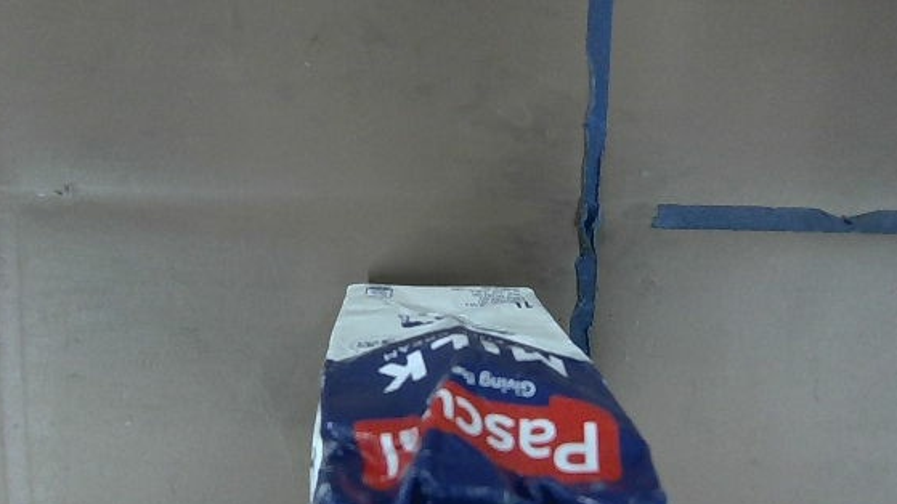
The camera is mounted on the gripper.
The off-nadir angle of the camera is 8°.
